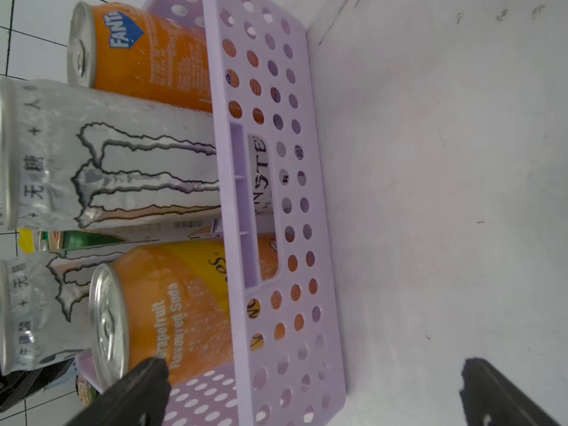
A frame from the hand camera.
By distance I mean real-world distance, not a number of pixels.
The straight-line distance between the point at column 555, row 43 and the point at column 423, row 24 is 6.1 centimeters.
Looking through the camera, the point at column 555, row 43 is about 10.8 centimeters away.
The estimated depth of the point at column 423, row 24 from the camera is 14.8 centimeters.
In this image, the depth of the point at column 14, row 27 is roughly 35.1 centimeters.
